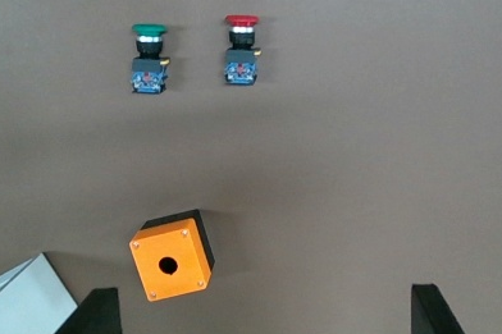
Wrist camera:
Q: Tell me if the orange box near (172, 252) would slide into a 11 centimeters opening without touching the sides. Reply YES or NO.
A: YES.
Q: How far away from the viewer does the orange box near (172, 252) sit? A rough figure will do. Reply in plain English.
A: From the lens, the orange box near (172, 252) is about 57 centimeters away.
